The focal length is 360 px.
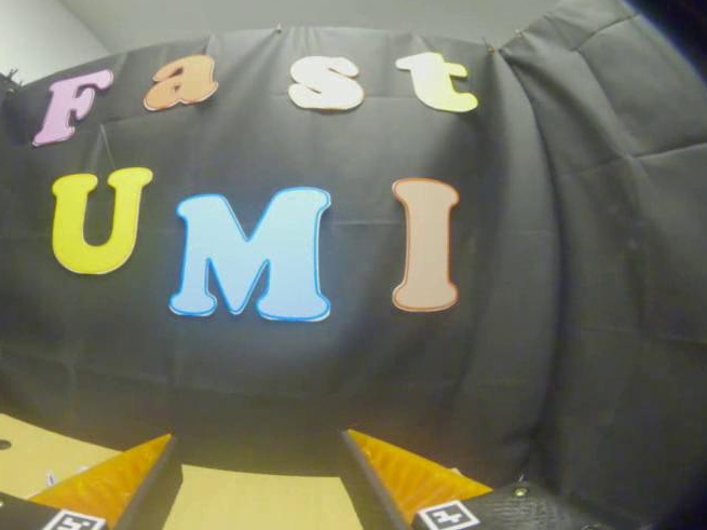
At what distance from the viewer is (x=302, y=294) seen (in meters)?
0.689

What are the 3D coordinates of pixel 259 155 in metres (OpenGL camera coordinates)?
(-0.194, 0.278, -0.716)

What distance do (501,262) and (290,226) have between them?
0.488 m

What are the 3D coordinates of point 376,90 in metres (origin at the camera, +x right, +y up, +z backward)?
(0.089, 0.494, -0.773)

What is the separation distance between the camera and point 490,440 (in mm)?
735

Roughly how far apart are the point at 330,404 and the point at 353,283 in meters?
0.293

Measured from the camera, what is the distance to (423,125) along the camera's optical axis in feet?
2.543

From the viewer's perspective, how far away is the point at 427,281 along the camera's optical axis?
28.80 inches

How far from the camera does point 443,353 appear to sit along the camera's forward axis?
28.78 inches

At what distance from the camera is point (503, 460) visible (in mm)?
734

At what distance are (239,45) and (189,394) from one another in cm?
103.8

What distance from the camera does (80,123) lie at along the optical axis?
667 millimetres

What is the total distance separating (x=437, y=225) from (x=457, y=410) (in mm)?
476

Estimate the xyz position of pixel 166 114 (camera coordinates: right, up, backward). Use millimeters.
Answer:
(-432, 444, -701)

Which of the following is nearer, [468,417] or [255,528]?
[255,528]

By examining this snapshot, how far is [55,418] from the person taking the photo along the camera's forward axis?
0.575 meters

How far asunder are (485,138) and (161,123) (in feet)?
2.669

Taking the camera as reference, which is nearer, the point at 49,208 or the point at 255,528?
the point at 255,528

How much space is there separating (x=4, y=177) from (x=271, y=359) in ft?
3.371

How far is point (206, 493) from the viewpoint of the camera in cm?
51.3

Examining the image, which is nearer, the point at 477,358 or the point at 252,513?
the point at 252,513
